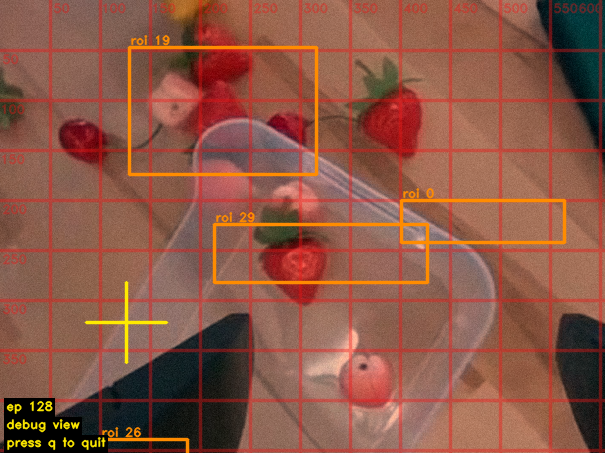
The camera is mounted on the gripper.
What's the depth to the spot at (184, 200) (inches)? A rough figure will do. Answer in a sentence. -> From the lens, the spot at (184, 200) is about 13 inches away.
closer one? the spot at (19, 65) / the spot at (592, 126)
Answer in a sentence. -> Out of the spot at (19, 65) and the spot at (592, 126), closest to the camera is the spot at (592, 126).
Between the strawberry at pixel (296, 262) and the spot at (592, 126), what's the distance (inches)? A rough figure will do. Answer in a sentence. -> The spot at (592, 126) lies at a distance from the strawberry at pixel (296, 262) of about 7 inches.
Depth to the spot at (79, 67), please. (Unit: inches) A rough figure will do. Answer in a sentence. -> The estimated depth of the spot at (79, 67) from the camera is 14 inches.
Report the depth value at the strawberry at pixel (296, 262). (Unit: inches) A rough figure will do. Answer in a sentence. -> In camera coordinates, the strawberry at pixel (296, 262) has a depth of 11 inches.
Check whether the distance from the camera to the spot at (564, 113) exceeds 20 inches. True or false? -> false
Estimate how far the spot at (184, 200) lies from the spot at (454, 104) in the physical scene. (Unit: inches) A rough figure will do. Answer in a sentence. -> Measured point to point, the spot at (454, 104) and the spot at (184, 200) are 6 inches apart.
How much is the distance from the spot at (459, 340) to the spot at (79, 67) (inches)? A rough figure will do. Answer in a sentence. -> The actual distance between the spot at (459, 340) and the spot at (79, 67) is close to 11 inches.
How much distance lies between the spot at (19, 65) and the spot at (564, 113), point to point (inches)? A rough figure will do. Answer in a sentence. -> The estimated distance from the spot at (564, 113) to the spot at (19, 65) is 13 inches.
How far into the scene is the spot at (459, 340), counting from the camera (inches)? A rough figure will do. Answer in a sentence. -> The camera's distance to the spot at (459, 340) comes out to 11 inches.
